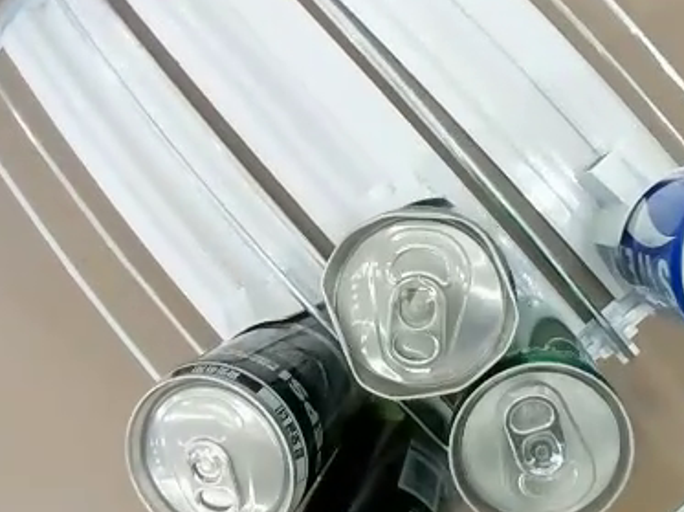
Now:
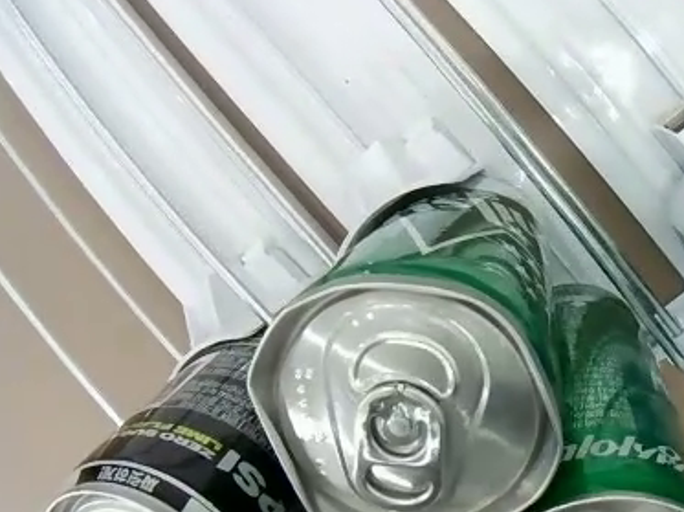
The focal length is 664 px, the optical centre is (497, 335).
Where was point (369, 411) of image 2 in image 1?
[398, 296]
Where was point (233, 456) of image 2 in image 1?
[287, 373]
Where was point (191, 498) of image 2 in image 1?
[263, 387]
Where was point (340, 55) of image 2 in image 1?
[344, 128]
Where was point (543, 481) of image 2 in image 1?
[507, 343]
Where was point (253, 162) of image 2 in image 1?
[275, 209]
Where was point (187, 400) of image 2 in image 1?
[249, 343]
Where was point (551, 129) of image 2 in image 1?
[502, 180]
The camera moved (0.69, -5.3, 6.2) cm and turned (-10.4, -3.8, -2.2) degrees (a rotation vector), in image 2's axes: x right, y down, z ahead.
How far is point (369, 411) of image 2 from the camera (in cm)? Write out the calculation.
In image 1: (398, 296)
Lens distortion: small
Without the rotation = (398, 296) rotated by (10.4, 3.8, 2.2) degrees = (445, 170)
Shift in y = 170 - 411 = -241 px
Pixels from centre = 170 - 335 = -165 px
Depth = (focal length * move down - pixels from centre * move ahead) / shift = (664 * (-5.3) - (-165) * 6.2) / (-241) = (-3519.2 - (-1023)) / (-241) = -2496.2 / (-241) = 10.4 cm
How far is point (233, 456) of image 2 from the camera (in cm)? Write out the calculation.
In image 1: (287, 373)
Lens distortion: too large to triangulate
Depth ≈ 13.5 cm
